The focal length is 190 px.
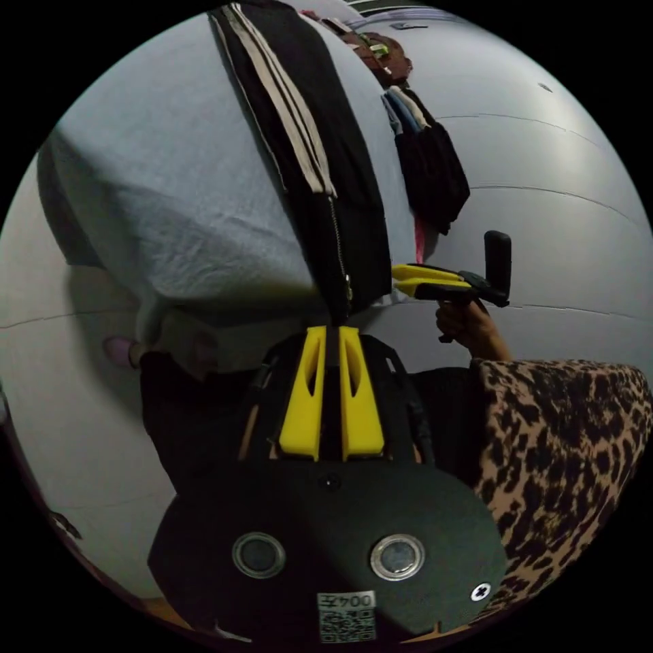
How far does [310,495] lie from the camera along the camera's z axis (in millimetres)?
42

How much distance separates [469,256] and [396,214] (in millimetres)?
598

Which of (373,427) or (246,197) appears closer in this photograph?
(373,427)

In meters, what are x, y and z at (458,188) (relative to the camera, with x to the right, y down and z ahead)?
(0.406, -0.462, 0.418)

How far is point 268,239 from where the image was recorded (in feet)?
0.431

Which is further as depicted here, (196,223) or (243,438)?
(196,223)

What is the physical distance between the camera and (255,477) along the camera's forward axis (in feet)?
0.150

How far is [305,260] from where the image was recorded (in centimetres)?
16.9

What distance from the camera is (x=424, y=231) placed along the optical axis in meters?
0.647

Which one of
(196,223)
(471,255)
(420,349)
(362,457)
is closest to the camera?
(362,457)

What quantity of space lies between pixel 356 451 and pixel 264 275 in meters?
0.131

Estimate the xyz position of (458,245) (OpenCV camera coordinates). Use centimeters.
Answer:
(60.6, -42.3, 73.6)

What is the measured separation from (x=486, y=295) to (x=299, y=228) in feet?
0.803

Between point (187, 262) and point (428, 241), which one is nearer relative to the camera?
point (187, 262)

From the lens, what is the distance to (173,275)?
0.094 m

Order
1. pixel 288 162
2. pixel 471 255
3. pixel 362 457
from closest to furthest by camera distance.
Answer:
1. pixel 362 457
2. pixel 288 162
3. pixel 471 255

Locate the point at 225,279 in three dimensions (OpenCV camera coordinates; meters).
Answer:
(-0.074, -0.039, 0.121)

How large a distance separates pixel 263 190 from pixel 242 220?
0.113ft

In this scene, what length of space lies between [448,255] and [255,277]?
37.63 inches

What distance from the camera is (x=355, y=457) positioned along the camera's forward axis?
6.0 cm

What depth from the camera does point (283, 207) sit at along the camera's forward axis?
0.453ft

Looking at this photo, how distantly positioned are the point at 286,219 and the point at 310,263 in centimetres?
4.8

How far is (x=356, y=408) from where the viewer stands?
0.075m
